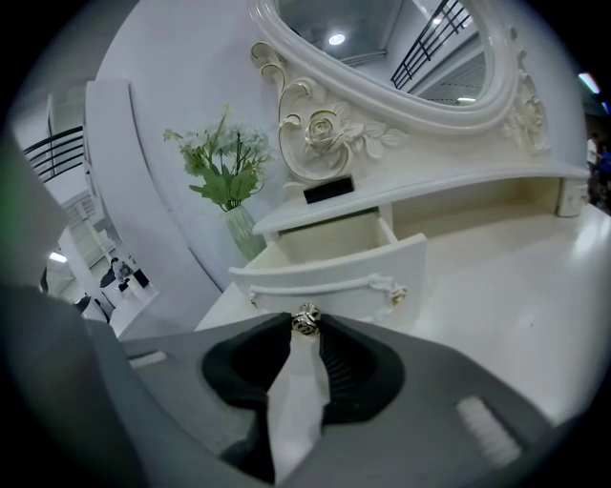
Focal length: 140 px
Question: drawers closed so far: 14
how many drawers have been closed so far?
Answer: 14 drawers have been closed so far.

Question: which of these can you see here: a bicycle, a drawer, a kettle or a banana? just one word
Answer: drawer

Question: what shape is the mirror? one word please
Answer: oval

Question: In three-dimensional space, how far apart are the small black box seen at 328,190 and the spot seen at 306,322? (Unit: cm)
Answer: 15.1

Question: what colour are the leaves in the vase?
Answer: the leaves are green.

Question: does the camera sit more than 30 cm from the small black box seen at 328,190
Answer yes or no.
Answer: no

